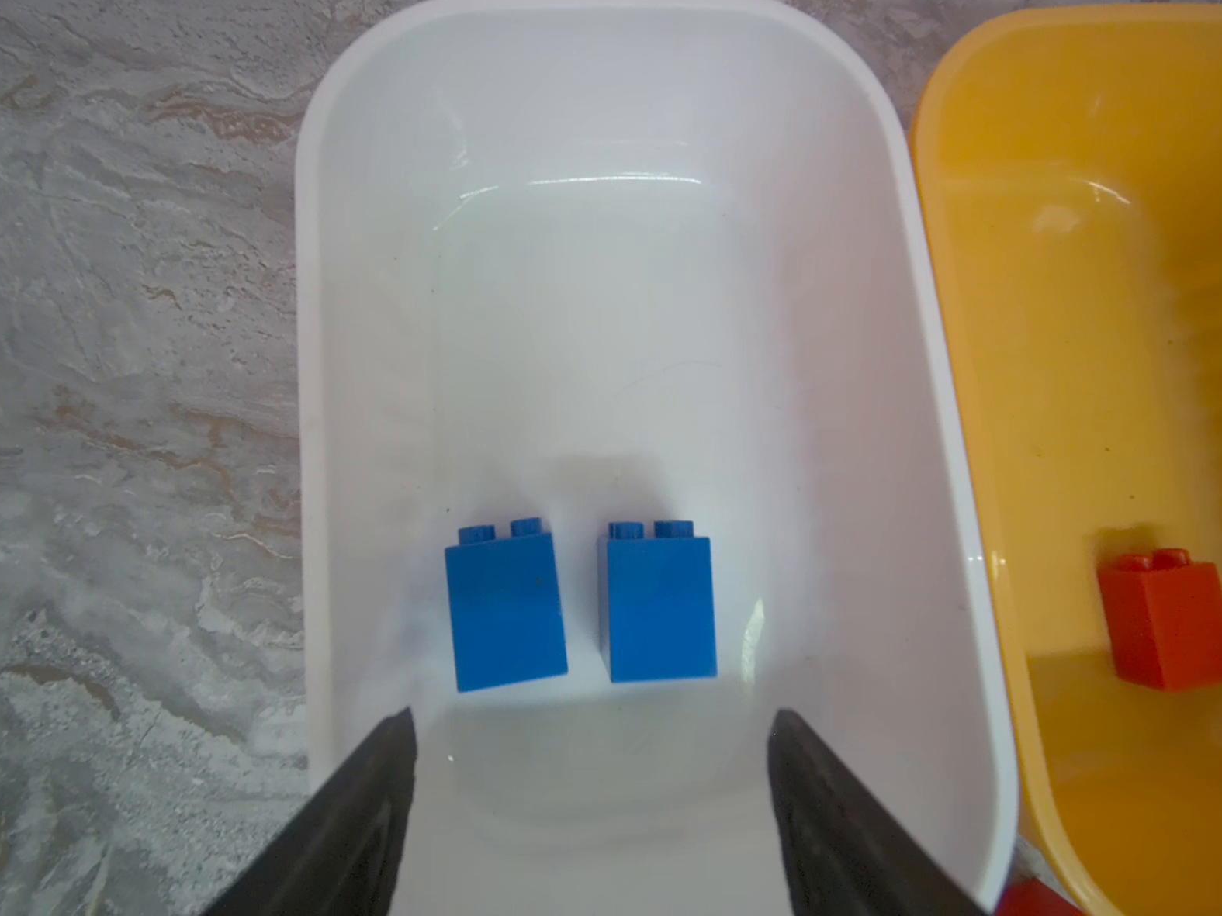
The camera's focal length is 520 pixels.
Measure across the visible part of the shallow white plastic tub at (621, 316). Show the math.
Real size ≈ 16.2 cm
Edge pixels: (303, 464), (961, 441)
Size in the image = √((961 − 303)² + (464 − 441)²) = 658 px
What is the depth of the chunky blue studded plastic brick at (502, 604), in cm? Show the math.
Real size ≈ 3.1 cm
Edge pixels: (450, 611), (558, 597)
Size in the image = √((558 − 450)² + (611 − 597)²) = 109 px
Depth = focal length × real size ÷ size in the image = 520 × 3.1 ÷ 109 = 14.8 cm
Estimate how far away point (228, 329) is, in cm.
18.9
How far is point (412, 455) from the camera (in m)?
0.183
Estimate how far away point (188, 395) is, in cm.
18.5
